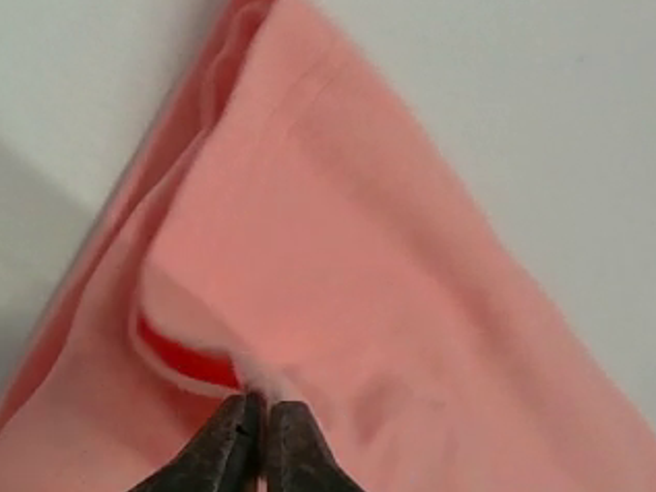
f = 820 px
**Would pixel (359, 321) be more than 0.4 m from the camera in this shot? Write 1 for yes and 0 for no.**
0

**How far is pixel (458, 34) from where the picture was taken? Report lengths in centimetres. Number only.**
26

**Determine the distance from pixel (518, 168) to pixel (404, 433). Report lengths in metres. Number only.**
0.10

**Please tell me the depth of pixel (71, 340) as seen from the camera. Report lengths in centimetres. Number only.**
16

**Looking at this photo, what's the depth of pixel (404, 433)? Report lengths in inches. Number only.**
10

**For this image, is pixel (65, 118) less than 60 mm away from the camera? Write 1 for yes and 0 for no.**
0

